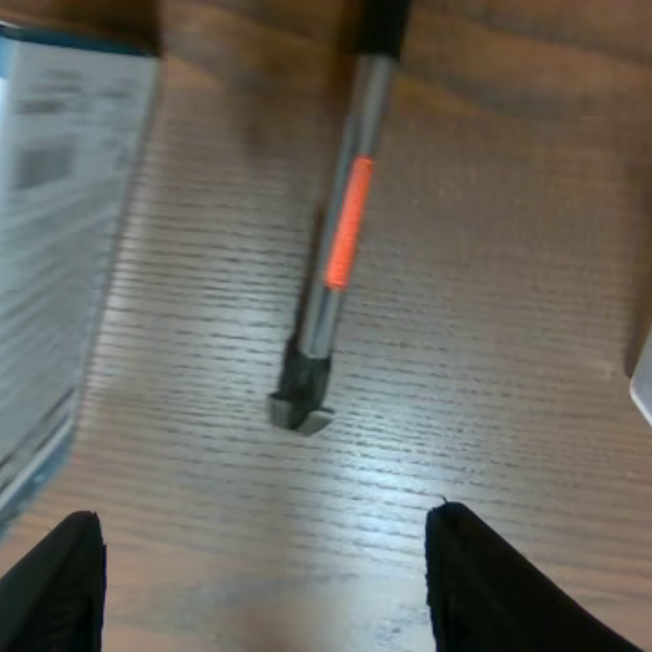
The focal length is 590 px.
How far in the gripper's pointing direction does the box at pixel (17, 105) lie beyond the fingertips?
4.4 centimeters.
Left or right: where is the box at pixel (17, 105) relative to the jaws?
Left.
